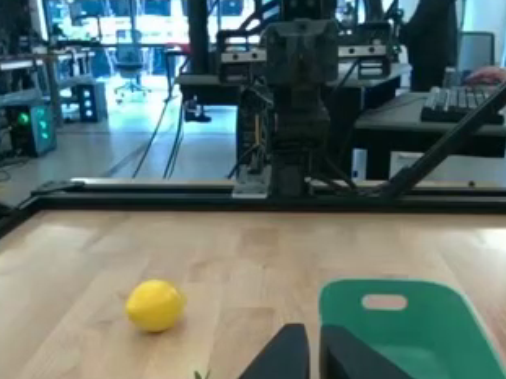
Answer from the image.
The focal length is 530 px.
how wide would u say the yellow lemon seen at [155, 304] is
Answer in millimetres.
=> ~43 millimetres.
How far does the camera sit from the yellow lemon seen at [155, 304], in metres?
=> ~0.424 metres.
